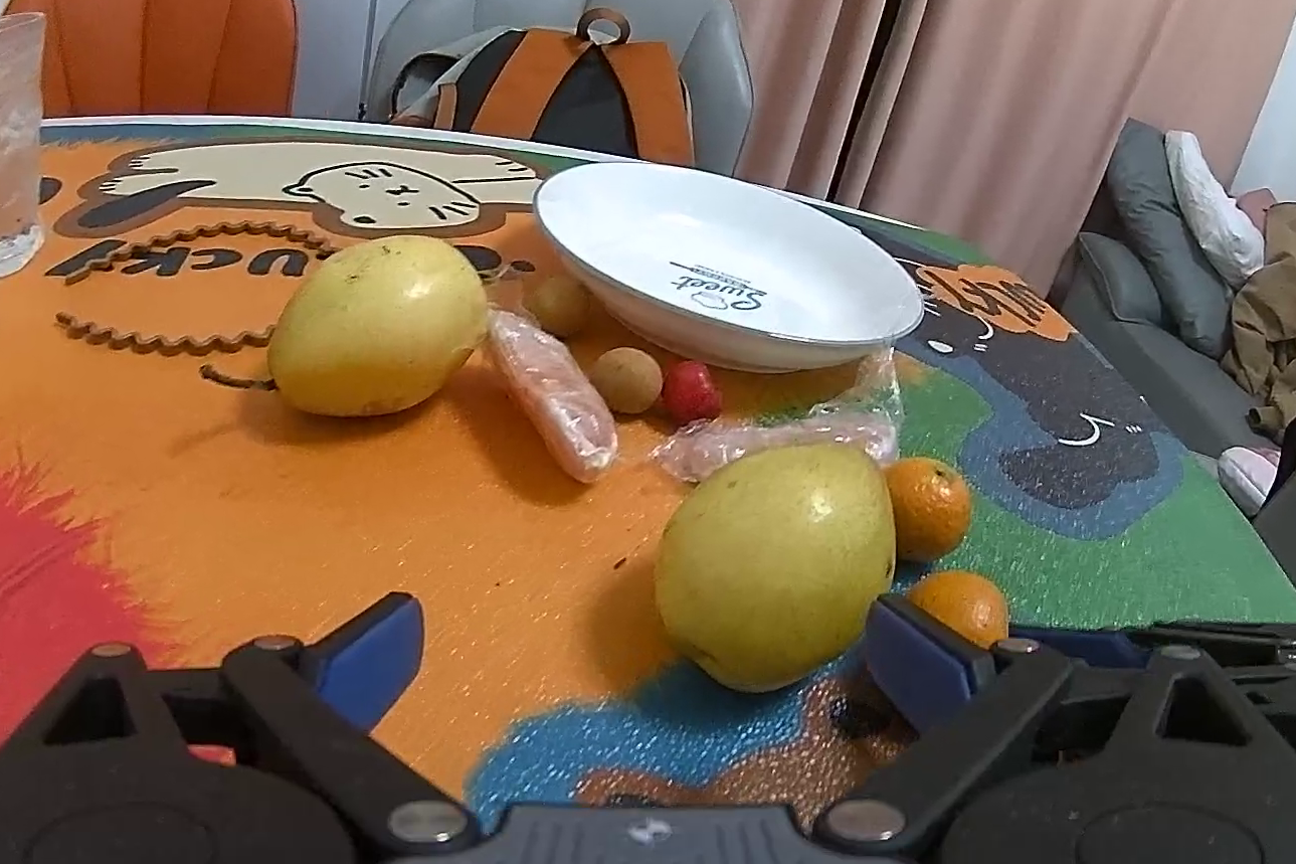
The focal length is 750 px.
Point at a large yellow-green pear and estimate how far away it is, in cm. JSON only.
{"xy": [774, 559], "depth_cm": 17.8}
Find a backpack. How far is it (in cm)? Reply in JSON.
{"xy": [556, 87], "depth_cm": 77.7}
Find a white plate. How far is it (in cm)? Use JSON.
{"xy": [730, 273], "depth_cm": 41.7}
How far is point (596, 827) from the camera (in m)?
0.059
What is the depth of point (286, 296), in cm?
31.0
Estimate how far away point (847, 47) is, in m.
1.493
